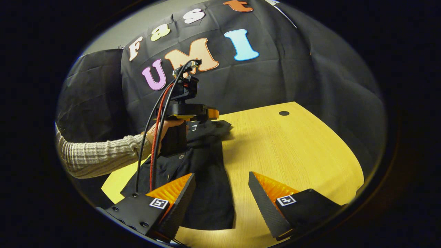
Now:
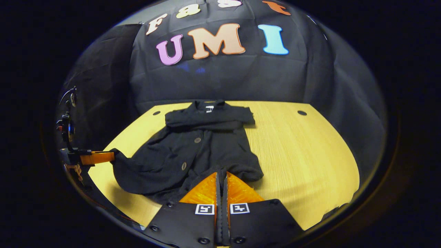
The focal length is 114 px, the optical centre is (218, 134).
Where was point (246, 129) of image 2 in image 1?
[223, 141]
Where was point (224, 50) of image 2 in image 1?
[200, 68]
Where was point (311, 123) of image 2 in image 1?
[295, 121]
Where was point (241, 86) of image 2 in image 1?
[224, 99]
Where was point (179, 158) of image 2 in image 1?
[166, 172]
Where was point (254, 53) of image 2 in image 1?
[227, 64]
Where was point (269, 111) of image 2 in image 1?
[249, 119]
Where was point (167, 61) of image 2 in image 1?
[155, 87]
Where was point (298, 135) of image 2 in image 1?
[275, 138]
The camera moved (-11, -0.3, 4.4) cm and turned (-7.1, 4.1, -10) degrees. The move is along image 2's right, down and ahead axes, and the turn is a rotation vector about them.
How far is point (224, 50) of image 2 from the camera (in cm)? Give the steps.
In image 1: (200, 68)
Lens distortion: too large to triangulate
Depth by eye ≈ 53.7 cm
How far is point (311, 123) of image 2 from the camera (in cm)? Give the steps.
In image 1: (295, 121)
Lens distortion: too large to triangulate
Depth by eye ≈ 36.7 cm
